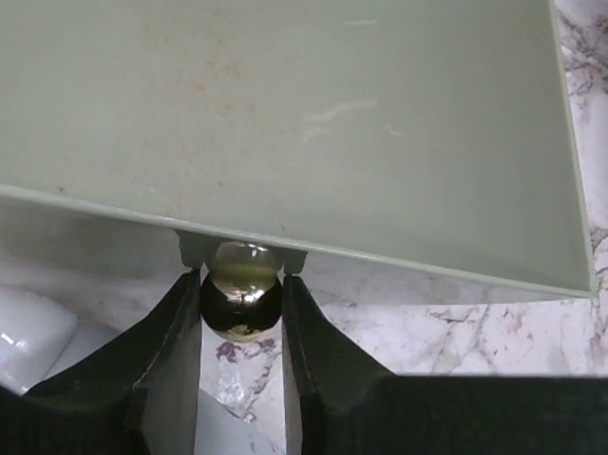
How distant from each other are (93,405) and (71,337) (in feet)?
0.380

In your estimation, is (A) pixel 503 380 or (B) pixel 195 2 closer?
(A) pixel 503 380

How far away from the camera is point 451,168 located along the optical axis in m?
0.216

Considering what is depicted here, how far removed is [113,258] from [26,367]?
4.4 cm

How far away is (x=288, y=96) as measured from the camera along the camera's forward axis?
21.8cm

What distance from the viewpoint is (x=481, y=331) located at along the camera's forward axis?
28.3 centimetres

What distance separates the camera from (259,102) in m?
0.211

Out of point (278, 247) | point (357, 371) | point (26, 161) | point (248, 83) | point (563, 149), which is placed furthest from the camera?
point (248, 83)

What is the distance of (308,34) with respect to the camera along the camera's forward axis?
0.230 metres

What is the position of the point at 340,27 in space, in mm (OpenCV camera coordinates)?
(16, -89, 237)

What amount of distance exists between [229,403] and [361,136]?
11.9cm

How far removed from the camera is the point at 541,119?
0.643 feet

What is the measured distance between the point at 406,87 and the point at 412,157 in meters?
0.033

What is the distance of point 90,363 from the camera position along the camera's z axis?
0.085 m

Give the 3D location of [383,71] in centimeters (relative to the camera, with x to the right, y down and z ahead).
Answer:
(3.5, -6.9, 23.8)

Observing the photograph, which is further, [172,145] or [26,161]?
[172,145]

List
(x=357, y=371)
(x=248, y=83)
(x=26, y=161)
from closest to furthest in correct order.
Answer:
1. (x=357, y=371)
2. (x=26, y=161)
3. (x=248, y=83)

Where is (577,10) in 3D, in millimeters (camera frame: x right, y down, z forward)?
(195, -155, 390)

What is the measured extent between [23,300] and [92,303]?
0.070ft

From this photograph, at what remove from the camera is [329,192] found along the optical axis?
0.216 meters

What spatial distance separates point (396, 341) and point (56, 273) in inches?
5.92

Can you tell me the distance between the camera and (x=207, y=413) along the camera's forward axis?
15.9 cm

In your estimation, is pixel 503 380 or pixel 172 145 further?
pixel 172 145
